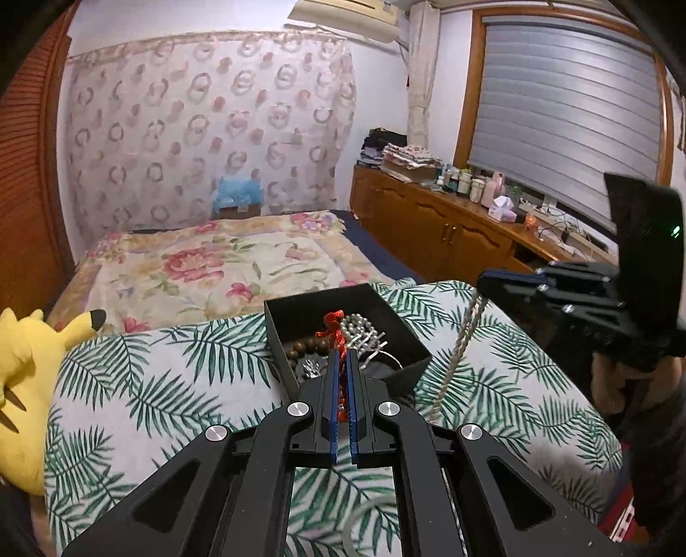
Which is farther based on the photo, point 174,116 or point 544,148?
point 174,116

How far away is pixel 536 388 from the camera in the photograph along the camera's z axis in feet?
0.891

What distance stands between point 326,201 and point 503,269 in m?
1.526

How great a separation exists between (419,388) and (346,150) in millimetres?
2192

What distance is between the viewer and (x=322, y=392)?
91mm

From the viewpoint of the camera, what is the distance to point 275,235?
4.000 ft

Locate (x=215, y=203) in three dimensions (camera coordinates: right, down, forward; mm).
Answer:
(-956, -660, 1737)

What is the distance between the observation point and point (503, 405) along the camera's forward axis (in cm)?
25.2

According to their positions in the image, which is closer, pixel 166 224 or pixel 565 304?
pixel 565 304

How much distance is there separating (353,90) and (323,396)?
7.610 ft

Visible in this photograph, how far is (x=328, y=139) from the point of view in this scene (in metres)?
1.856

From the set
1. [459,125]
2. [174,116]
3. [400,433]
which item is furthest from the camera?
[459,125]

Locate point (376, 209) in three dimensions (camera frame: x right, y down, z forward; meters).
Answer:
(0.262, -0.649, 1.997)

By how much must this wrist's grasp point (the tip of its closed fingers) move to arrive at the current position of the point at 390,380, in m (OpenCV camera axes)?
(0.042, 0.042, 0.086)

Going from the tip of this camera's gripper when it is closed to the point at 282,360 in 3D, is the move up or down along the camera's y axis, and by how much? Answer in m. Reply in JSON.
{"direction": "down", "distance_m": 0.027}

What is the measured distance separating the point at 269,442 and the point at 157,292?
926mm

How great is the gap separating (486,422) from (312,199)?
210.3 centimetres

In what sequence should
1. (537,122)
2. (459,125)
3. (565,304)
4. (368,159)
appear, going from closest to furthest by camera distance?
(565,304) < (537,122) < (459,125) < (368,159)

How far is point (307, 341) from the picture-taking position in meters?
0.287

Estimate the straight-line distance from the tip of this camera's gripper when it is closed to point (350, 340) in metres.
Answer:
0.166

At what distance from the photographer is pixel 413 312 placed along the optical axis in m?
0.377

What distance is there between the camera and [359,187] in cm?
214.0

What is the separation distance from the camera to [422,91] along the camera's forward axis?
159.7 cm

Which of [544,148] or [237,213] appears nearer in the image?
[544,148]

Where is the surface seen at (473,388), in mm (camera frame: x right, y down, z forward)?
(156, 115, 272)

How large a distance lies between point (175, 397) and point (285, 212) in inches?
79.19

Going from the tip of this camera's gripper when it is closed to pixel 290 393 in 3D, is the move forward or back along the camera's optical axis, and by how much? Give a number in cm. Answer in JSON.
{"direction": "forward", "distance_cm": 10.0}
